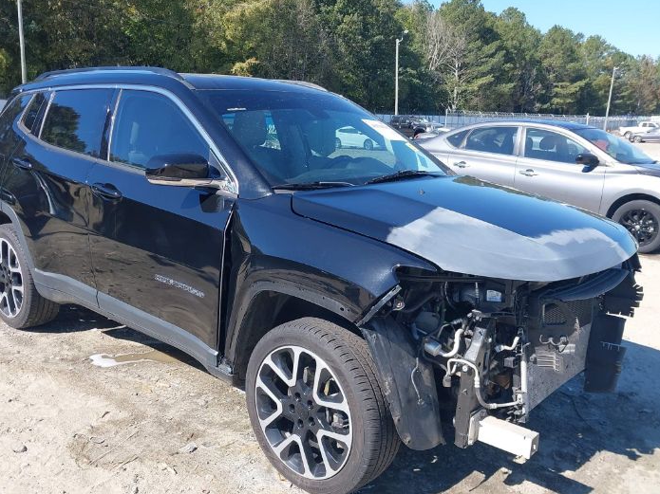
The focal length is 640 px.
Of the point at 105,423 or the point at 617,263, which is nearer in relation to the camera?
the point at 617,263

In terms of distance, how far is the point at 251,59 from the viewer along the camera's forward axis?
56.4 meters

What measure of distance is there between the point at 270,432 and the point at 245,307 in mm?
647

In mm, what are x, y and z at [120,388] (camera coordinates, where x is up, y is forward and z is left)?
(-938, 4186, 1391)

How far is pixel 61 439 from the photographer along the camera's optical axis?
353 cm

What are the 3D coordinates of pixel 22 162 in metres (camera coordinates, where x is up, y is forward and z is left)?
(0.63, 4.72, 2.29)

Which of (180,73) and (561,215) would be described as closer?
(561,215)

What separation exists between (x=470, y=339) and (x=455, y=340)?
68mm

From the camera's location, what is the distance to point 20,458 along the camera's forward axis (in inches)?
131

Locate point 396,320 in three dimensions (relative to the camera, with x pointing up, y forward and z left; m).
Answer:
(-0.31, 2.73, -0.29)

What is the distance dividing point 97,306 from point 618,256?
10.4ft

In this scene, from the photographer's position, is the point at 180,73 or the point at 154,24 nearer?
the point at 180,73

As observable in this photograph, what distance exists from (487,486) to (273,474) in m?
1.09

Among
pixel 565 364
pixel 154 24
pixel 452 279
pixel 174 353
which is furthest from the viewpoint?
pixel 154 24

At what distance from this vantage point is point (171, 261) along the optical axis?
3.52m

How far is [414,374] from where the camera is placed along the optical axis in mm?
2679

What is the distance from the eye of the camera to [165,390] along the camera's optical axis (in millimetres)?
4165

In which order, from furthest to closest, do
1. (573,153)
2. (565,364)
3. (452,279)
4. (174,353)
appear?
(573,153), (174,353), (565,364), (452,279)

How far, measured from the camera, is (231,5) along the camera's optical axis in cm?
5512

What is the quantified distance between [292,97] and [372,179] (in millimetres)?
907

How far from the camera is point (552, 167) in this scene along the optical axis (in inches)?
352

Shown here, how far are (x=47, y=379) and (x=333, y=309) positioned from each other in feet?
8.37

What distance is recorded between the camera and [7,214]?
4888 mm
